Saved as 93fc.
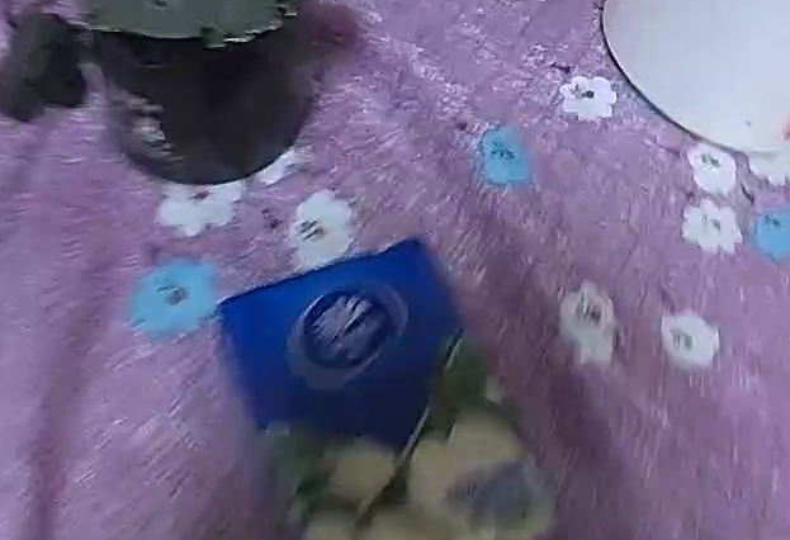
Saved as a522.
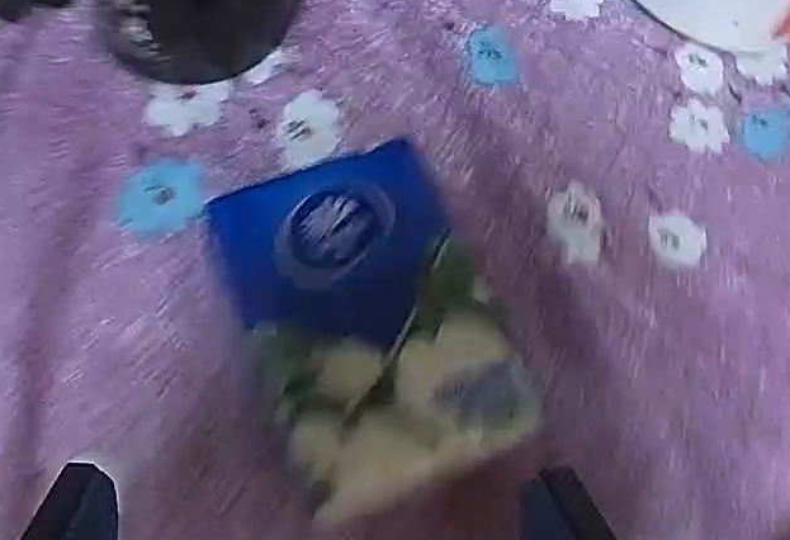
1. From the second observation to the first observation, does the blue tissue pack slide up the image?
No
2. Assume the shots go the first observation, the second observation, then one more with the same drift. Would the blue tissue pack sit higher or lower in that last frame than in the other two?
Higher
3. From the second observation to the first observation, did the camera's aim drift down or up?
Up
